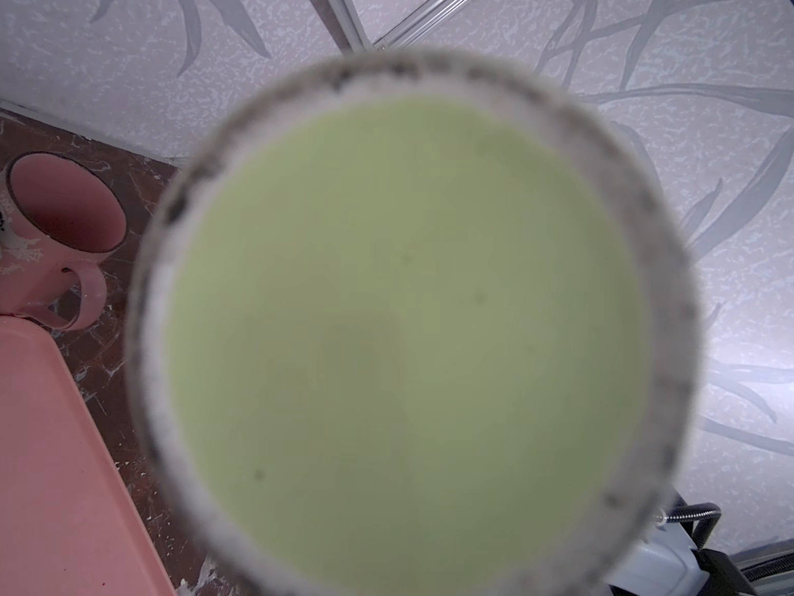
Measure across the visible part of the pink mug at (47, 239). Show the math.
True size ≈ 13.2 cm
Opposite edges: (15, 315), (80, 165)
Size in pixels = √((80 − 15)² + (315 − 165)²) = 163 px
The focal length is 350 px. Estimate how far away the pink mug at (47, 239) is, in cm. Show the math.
Depth = focal length × true size ÷ size in pixels = 350 × 13.2 ÷ 163 = 28.3 cm
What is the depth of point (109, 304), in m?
0.399
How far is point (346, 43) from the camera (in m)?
0.642
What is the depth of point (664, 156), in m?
0.568
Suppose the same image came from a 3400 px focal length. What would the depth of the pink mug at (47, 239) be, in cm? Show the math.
Depth = focal length × true size ÷ size in pixels = 3400 × 13.2 ÷ 163 = 275.3 cm
